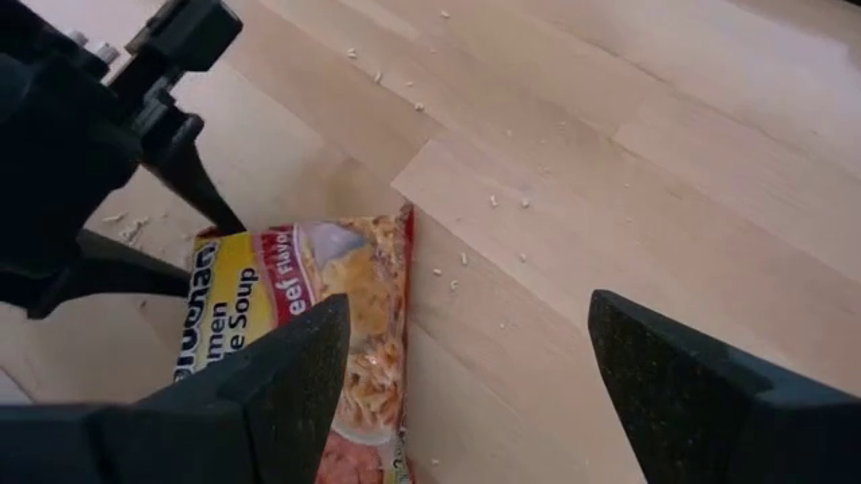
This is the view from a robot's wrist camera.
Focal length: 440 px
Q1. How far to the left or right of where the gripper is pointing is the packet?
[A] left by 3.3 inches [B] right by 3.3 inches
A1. [A]

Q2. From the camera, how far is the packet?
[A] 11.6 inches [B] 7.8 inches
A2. [B]

